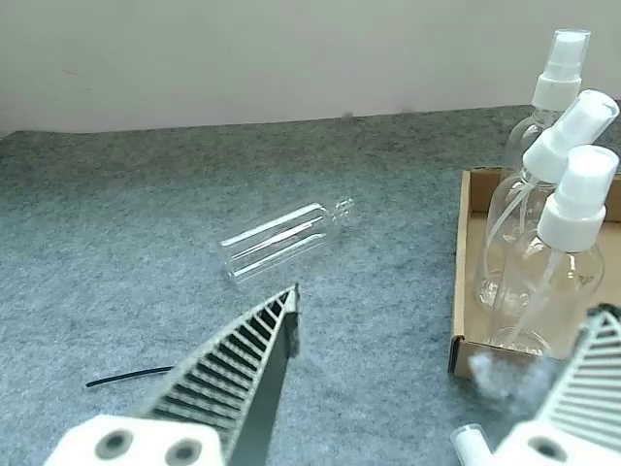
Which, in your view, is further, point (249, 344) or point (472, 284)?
point (472, 284)

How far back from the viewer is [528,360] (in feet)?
0.73

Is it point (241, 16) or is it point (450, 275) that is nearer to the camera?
point (450, 275)

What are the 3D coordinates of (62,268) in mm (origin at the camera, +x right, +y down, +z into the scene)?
(-207, 29, 369)

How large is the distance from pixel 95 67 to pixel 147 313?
0.31m

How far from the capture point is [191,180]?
44.0cm

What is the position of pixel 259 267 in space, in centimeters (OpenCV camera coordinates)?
(-3.9, 2.7, 34.1)

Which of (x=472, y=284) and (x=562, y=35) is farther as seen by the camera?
(x=472, y=284)

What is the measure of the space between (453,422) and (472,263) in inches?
4.57

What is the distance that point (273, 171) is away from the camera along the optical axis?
433mm

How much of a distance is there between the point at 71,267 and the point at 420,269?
285 mm

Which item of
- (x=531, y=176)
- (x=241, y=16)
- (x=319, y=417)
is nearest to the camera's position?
(x=531, y=176)

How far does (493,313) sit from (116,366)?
24.2 centimetres

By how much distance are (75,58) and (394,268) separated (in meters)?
0.41

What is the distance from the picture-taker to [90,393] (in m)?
0.28

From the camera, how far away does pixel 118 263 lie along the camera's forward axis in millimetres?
365

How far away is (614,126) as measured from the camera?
41.2cm

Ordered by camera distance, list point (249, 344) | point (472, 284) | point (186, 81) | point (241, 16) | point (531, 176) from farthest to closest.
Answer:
1. point (186, 81)
2. point (241, 16)
3. point (472, 284)
4. point (531, 176)
5. point (249, 344)

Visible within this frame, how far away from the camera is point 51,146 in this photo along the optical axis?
0.53 m

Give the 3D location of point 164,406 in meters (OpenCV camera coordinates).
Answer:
(-0.029, 0.034, 0.087)

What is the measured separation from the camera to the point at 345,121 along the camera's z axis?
1.581 ft

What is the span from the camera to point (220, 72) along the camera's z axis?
47.2cm

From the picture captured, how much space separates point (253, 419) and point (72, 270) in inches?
13.00
